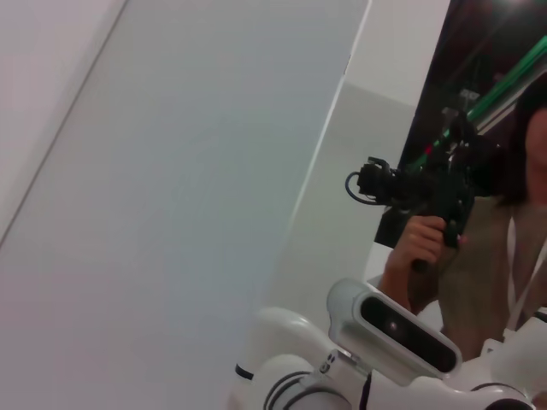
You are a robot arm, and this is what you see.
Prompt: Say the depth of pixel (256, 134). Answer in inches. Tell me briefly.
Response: It's 32.3 inches away.

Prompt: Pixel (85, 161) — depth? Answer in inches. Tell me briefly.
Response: Its depth is about 31.5 inches.

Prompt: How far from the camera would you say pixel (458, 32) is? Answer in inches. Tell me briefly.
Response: About 124.0 inches.

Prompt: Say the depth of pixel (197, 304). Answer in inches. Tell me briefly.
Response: About 30.1 inches from the camera.

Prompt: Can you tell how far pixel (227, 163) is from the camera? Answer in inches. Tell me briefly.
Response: Somewhere near 31.9 inches.

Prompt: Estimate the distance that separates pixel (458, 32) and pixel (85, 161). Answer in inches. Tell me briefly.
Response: Estimated: 114.8 inches.

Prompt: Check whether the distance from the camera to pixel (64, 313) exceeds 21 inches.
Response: yes

